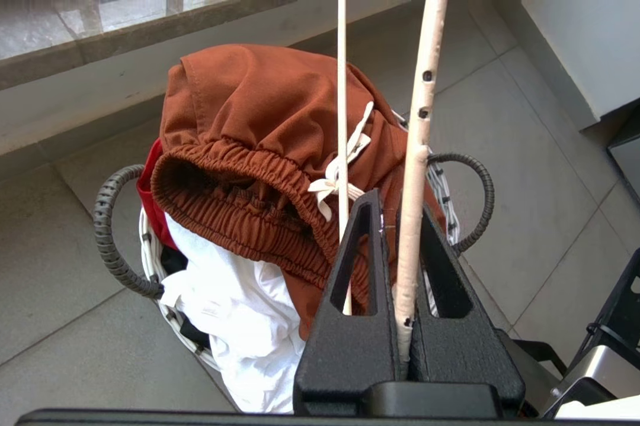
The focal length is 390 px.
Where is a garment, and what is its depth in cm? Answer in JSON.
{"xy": [248, 131], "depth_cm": 30.4}
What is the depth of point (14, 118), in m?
0.502
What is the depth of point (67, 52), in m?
0.440
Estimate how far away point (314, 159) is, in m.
0.326
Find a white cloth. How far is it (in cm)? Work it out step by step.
Position in the image: (229, 293)
Edge pixels: (203, 331), (281, 275)
Span in the image = sqrt((281 - 203)**2 + (331 - 275)**2) = 96 px
True span ~ 8.8 cm
Depth = focal length * true span / span in the image = 390 * 8.8 / 96 = 35.8 cm
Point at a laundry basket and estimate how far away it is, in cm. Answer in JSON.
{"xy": [144, 284], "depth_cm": 34.0}
